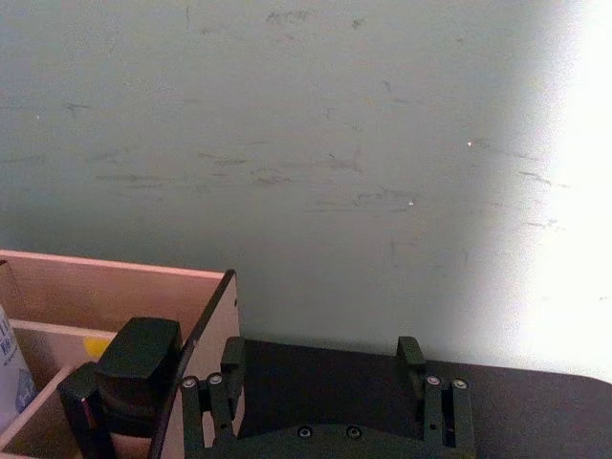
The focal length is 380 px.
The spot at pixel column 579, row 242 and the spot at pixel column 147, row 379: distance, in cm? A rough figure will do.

about 33 cm

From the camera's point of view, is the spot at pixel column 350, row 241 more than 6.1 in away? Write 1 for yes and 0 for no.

1

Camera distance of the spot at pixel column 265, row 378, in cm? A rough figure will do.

about 34 cm

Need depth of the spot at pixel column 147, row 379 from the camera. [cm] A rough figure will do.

about 16 cm

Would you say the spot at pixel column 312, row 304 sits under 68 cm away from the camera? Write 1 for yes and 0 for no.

1

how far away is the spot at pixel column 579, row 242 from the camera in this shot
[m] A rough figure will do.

about 0.31 m

